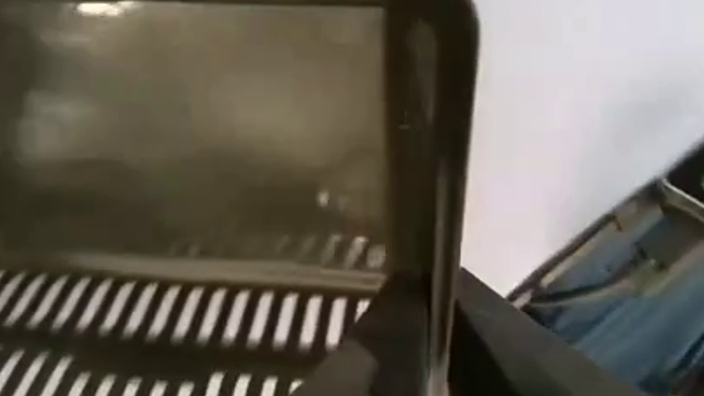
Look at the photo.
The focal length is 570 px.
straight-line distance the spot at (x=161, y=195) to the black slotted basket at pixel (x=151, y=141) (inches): 0.7
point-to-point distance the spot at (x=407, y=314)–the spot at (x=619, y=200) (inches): 8.4
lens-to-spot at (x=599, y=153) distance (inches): 9.5
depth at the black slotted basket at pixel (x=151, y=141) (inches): 6.6
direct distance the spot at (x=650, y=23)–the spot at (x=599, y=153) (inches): 2.2
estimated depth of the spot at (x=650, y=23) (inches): 8.7
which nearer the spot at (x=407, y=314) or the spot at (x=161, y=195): spot at (x=407, y=314)
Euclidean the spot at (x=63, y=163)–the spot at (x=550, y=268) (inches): 8.0
